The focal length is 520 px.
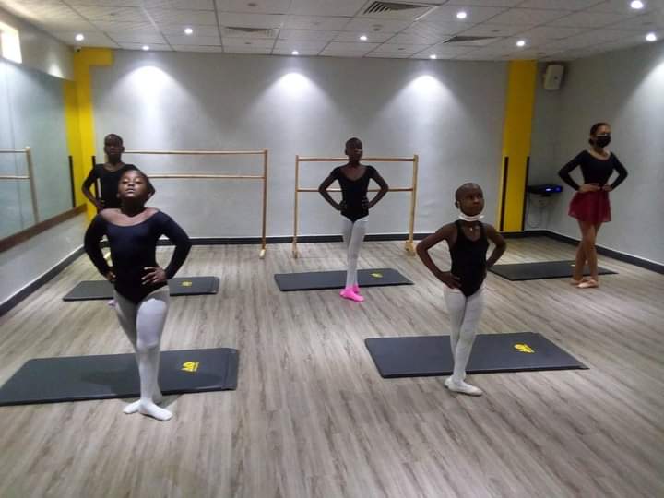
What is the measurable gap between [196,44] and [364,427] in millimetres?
5066

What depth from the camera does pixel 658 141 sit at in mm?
5922

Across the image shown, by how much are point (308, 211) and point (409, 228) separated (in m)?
1.45

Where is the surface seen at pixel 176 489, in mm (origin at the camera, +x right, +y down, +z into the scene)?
(-666, 1030, 2234)

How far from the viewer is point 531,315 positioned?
4.48 meters

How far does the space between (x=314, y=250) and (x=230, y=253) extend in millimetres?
1093

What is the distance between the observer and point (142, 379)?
2758mm

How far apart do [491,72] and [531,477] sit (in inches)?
249

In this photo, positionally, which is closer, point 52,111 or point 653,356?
point 653,356

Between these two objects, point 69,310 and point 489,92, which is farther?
point 489,92

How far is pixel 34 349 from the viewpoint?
3.63 meters

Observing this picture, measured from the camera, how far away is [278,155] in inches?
280

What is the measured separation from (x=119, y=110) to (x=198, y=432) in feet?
17.2

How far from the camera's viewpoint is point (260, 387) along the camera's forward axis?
3146 millimetres

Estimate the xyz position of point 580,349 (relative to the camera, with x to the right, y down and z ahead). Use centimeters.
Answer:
(180, 73, 378)

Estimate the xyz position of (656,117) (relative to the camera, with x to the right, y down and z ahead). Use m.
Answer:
(3.68, -1.49, 5.92)

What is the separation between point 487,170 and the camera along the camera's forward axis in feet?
25.2

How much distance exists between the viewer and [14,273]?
4594 mm

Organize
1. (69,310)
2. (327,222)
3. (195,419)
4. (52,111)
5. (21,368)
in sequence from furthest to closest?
(327,222), (52,111), (69,310), (21,368), (195,419)

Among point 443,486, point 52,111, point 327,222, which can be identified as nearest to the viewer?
point 443,486

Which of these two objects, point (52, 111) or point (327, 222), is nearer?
point (52, 111)

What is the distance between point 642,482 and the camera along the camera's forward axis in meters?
2.30

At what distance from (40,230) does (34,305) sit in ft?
3.09
